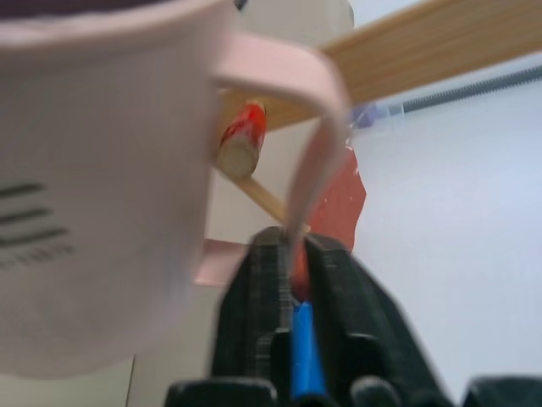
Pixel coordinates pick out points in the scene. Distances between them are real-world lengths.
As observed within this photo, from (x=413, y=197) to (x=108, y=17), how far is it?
29.93 inches

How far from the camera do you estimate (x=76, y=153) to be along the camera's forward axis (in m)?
0.07

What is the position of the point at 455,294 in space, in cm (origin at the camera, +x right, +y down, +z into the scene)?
(35.0, 17.0, 61.5)

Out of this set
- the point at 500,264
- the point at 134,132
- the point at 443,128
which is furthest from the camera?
the point at 443,128

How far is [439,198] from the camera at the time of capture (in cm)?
70.1

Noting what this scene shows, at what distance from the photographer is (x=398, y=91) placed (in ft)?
0.37

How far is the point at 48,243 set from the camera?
0.09 metres

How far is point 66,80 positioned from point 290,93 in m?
0.04

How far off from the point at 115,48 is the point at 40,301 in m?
0.08

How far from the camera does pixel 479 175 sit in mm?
673

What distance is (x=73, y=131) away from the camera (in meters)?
0.07

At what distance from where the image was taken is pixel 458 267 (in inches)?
24.79

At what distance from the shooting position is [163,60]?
0.07 m

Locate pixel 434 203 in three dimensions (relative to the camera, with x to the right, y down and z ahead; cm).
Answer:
(35.6, 0.0, 70.4)

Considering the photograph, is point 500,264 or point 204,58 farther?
point 500,264

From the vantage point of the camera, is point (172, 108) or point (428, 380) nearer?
point (428, 380)

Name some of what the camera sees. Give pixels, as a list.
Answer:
- mug (94, 230)
